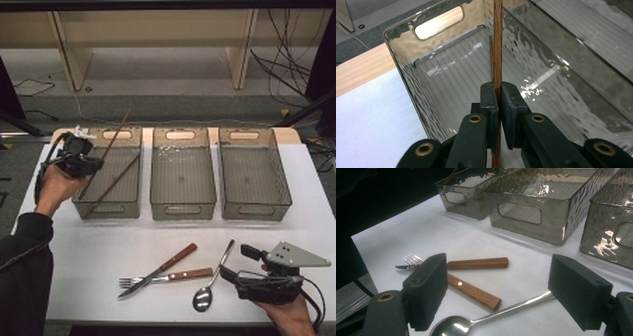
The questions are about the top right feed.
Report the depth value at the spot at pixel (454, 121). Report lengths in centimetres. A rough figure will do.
Approx. 21 centimetres.

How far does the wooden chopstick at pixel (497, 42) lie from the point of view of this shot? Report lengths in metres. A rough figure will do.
Approx. 0.09 metres.

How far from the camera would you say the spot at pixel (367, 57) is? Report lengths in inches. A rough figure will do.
Approx. 12 inches.

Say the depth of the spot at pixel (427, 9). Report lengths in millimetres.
Approx. 208 millimetres.

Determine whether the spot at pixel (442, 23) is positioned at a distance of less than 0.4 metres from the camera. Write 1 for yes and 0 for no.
1

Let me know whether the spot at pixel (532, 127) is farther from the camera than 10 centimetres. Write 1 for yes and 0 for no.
0

